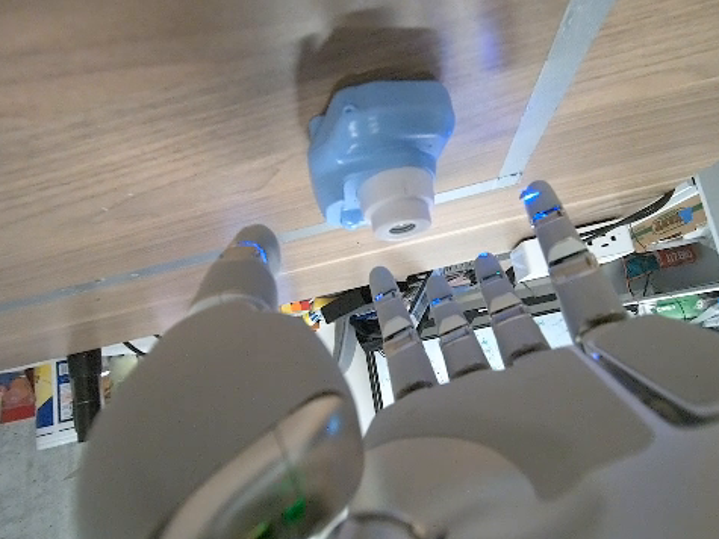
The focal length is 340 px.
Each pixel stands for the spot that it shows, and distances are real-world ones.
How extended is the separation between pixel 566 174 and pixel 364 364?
1.95 metres

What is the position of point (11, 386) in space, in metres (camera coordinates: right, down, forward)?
(-0.846, 0.270, 0.941)

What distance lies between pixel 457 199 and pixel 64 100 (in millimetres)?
220

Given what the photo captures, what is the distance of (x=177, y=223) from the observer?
0.753 ft

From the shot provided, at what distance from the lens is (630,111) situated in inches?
7.11

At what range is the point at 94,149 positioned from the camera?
0.511 ft

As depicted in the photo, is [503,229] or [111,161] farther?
[503,229]

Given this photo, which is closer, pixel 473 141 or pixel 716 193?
pixel 473 141

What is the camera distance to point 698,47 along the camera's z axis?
0.14 meters

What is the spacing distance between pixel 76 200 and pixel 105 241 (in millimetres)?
56

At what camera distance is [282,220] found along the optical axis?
0.25 meters

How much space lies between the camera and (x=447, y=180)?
23.1 cm

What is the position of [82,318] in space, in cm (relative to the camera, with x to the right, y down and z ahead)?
(-29.8, 5.1, 41.0)

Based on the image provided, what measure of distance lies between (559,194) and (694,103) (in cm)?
11.2

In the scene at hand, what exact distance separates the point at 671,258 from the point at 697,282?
16.3cm

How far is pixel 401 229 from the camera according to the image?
16.1 cm

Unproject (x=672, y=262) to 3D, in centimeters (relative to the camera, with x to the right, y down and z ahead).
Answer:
(164.9, -3.6, 156.0)

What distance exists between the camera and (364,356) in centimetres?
209.7

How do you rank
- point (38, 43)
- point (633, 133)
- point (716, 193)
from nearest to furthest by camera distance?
point (38, 43) < point (633, 133) < point (716, 193)

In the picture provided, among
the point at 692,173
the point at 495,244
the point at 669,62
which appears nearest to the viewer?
the point at 669,62

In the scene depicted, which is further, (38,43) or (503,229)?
(503,229)

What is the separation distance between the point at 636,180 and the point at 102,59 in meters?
0.38

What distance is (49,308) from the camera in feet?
1.17
